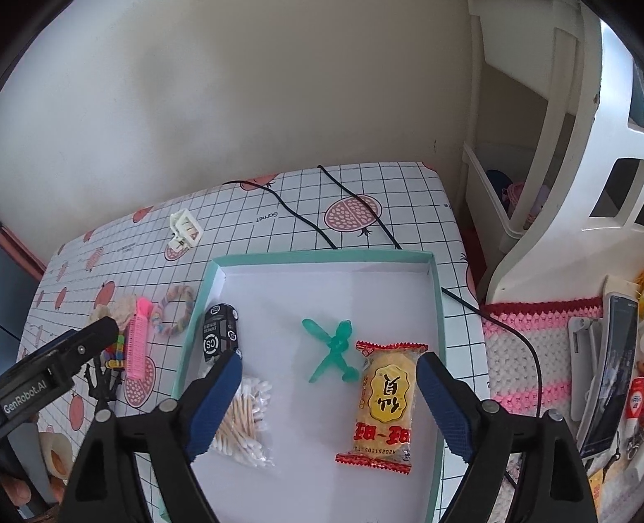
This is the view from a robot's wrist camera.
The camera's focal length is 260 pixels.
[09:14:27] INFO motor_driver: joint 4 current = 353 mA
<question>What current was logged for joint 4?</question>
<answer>353 mA</answer>
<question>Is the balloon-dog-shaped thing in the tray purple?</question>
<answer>No, it's green.</answer>
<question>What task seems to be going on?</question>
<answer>A two-jawed gripper seems to be about to pick up or place small items in a shallow tray.</answer>
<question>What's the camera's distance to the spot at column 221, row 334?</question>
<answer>~0.214 metres.</answer>
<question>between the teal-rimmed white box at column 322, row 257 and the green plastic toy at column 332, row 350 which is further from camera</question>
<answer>The teal-rimmed white box.</answer>
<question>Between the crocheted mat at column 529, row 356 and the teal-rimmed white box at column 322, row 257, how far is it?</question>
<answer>~0.231 metres.</answer>
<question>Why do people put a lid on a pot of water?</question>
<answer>It keeps the heat in so the water boils faster.</answer>
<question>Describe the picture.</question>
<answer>A black gripper with blue pads reaches over a tray of small items on a grid-patterned cloth, with a white shelf and a pink and white knitted mat to the right.</answer>
